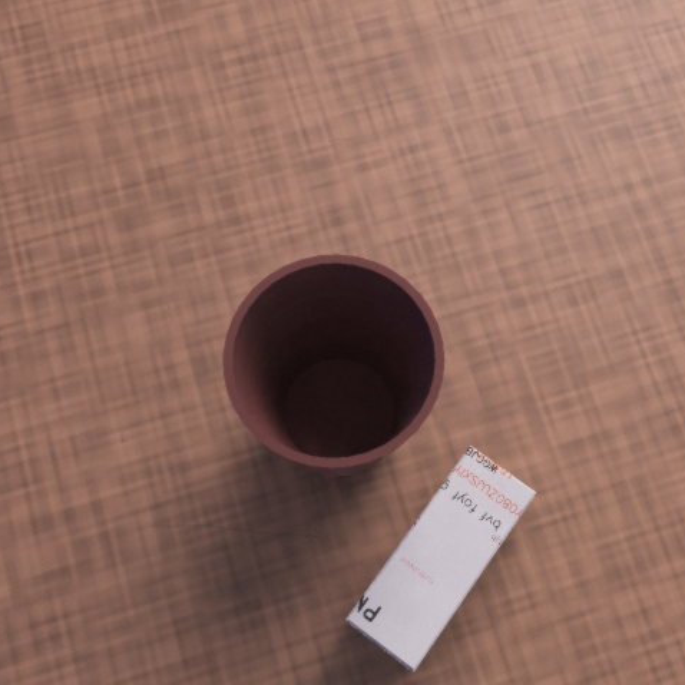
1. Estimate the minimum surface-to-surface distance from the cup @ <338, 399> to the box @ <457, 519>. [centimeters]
~2.1 cm
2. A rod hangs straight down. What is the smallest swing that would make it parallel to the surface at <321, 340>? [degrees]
~8°
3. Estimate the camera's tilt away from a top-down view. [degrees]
~17°
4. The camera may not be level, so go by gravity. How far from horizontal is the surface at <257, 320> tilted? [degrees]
~82°
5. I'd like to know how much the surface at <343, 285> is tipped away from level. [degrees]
~82°
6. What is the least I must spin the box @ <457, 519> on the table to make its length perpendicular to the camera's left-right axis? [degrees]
~40°
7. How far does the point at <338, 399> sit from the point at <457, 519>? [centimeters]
~7.3 cm
